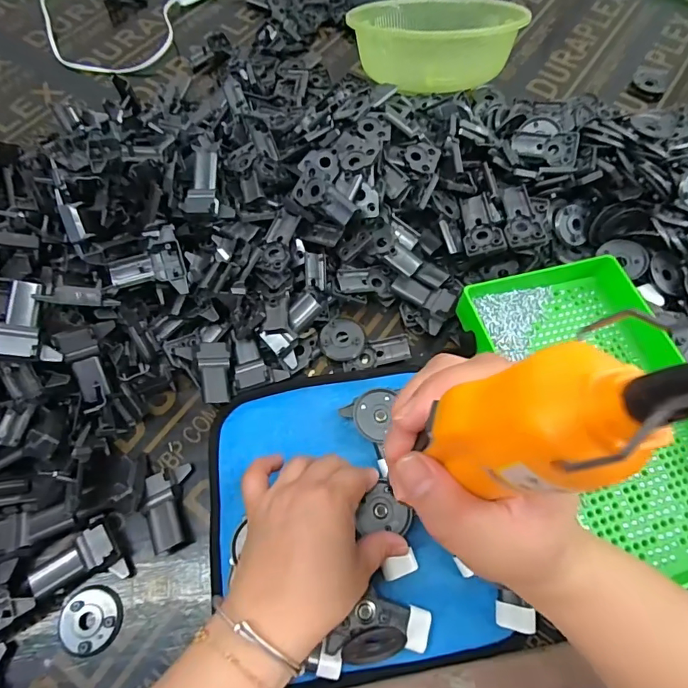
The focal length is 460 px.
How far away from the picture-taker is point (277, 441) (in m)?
0.379

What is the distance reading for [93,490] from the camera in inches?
14.13

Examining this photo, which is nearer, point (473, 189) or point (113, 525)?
point (113, 525)

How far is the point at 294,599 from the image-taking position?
0.807 feet

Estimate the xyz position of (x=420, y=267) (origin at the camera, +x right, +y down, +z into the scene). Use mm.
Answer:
(68, -69, 411)

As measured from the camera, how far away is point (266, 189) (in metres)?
0.417

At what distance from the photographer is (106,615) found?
323mm

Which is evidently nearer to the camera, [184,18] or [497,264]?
[497,264]

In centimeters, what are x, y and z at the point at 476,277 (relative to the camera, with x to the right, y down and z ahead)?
(12.7, -6.4, 44.0)

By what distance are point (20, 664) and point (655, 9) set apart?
99.2 cm

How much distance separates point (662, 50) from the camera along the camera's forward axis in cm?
59.1

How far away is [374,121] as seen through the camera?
0.419 meters

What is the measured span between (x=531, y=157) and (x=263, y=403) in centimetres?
33.7

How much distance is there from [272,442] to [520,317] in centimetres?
23.5

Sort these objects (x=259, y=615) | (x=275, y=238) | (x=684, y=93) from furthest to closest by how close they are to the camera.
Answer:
(x=684, y=93)
(x=275, y=238)
(x=259, y=615)

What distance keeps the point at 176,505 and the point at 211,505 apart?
2.6 cm

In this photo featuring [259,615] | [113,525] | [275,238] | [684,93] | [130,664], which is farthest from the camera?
[684,93]

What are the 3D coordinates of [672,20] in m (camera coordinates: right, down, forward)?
(0.444, -0.439, 0.622)

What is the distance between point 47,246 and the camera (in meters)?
0.387

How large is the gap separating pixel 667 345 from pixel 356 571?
0.306 meters

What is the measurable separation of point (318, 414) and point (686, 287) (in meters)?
0.350

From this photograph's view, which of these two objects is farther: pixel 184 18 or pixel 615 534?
pixel 184 18

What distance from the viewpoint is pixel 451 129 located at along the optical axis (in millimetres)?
422
